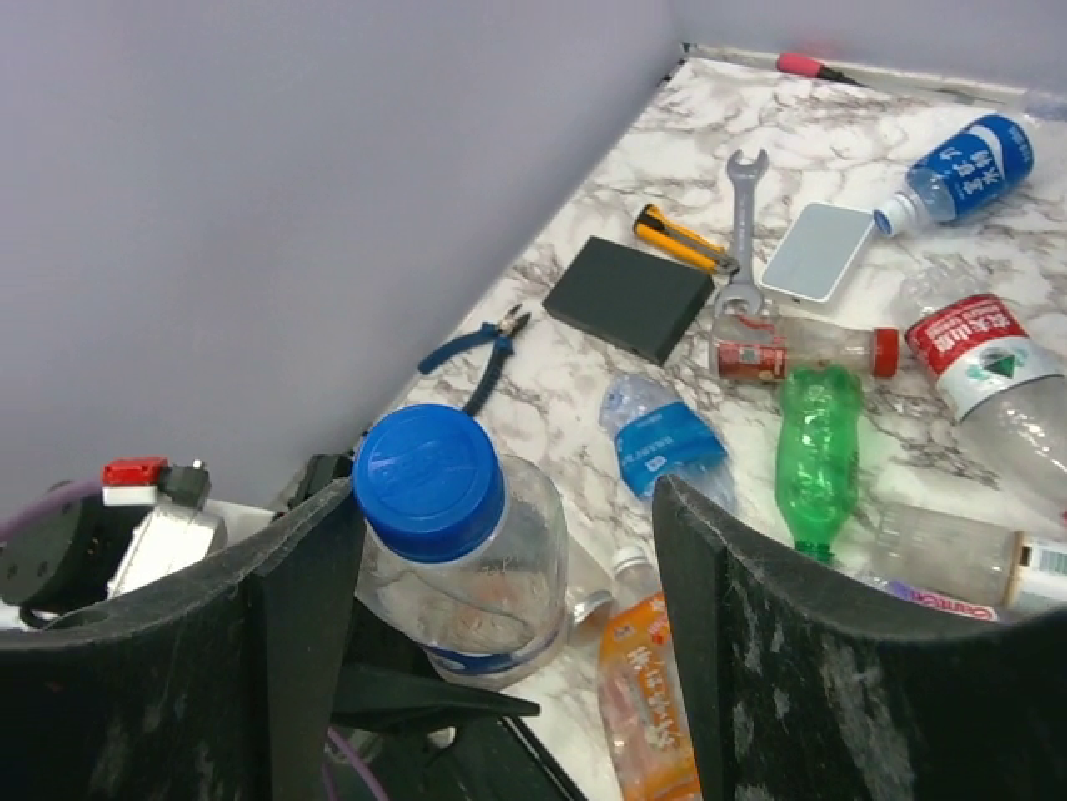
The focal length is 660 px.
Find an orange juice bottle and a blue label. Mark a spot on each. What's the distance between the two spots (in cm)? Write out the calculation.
Orange juice bottle: at (639, 691), depth: about 47.6 cm
Blue label: at (669, 438), depth: about 56.6 cm
Difference across the image: about 18.5 cm
Depth difference = 56.6 - 47.6 = 9.0 cm
Distance = sqrt(difference across the image^2 + depth difference^2) = sqrt(18.5^2 + 9.0^2) = 20.6 cm
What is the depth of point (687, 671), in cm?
11.7
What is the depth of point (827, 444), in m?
0.485
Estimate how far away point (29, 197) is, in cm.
51.3
